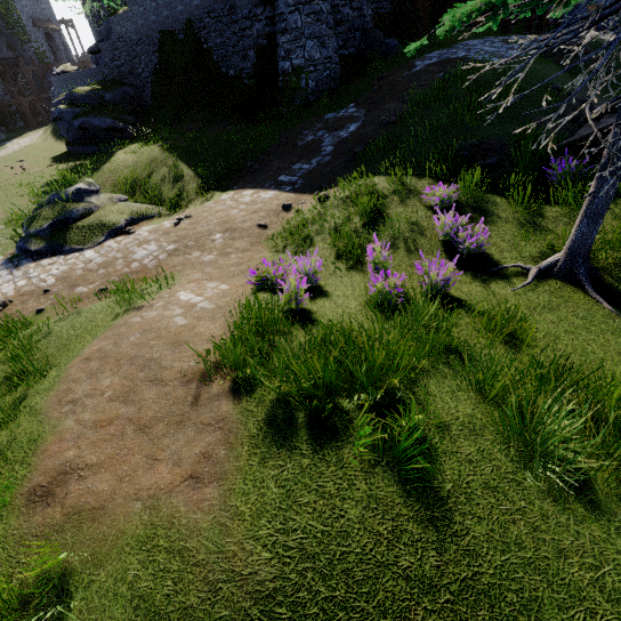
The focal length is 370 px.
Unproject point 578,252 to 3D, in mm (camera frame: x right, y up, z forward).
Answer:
(3789, 834, 5325)

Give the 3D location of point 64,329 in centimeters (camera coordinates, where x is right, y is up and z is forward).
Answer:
(-427, -32, 617)

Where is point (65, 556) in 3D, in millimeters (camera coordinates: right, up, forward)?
(-2003, -1998, 2995)

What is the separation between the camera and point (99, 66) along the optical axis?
2652 cm

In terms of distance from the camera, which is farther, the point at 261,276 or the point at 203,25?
the point at 203,25

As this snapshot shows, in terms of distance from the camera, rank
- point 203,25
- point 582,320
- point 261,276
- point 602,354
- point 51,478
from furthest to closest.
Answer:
point 203,25 → point 261,276 → point 582,320 → point 602,354 → point 51,478

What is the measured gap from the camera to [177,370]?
4564 mm

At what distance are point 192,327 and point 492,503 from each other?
426cm

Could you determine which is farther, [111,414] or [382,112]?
[382,112]

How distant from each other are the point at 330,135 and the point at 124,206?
740 centimetres

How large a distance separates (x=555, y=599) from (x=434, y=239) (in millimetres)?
5455

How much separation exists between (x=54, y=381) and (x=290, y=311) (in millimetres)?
3333

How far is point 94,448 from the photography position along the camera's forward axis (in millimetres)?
3766

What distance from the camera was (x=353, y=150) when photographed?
1071 cm

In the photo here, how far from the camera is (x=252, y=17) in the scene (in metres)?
15.5

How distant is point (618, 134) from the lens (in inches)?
173

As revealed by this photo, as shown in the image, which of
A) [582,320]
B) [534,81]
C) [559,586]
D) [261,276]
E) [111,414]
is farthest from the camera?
[534,81]

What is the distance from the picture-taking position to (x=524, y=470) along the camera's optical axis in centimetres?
311

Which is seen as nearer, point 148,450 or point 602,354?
point 148,450

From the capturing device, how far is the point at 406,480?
308cm

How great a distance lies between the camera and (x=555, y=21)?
1976 centimetres

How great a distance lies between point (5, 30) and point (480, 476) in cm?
6979

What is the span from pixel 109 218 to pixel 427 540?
39.6 feet
